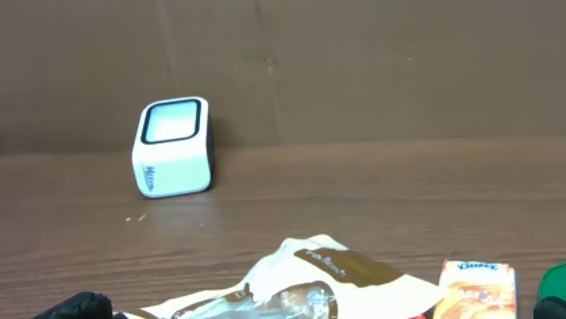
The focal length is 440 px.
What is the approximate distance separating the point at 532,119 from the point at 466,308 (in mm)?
375

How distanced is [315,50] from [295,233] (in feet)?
0.87

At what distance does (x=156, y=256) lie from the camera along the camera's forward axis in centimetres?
44.6

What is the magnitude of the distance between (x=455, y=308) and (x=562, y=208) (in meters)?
0.21

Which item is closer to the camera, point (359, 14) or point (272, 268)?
point (272, 268)

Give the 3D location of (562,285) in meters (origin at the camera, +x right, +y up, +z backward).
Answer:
(0.148, -0.067, -0.218)

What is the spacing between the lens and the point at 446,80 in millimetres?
562

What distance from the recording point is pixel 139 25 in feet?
2.07

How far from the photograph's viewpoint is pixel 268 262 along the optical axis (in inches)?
15.01

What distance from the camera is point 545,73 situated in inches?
20.80

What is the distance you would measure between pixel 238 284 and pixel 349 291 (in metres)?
0.12

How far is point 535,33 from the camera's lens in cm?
51.2

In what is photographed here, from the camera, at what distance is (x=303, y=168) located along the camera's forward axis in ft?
1.88

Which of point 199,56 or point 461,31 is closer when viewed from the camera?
point 461,31

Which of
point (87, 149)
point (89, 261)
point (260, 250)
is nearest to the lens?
point (260, 250)

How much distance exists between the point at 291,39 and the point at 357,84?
4.24 inches

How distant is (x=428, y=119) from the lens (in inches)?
23.22

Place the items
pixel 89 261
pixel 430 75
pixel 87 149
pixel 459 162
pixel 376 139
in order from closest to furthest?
pixel 89 261, pixel 459 162, pixel 430 75, pixel 376 139, pixel 87 149

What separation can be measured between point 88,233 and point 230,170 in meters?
0.18

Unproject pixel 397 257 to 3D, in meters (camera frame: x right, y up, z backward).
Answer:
(0.103, -0.087, -0.384)

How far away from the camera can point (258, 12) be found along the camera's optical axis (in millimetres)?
585

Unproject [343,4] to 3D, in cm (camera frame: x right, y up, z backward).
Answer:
(7.9, 19.8, -55.4)

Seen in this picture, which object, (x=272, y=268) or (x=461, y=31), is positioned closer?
(x=272, y=268)
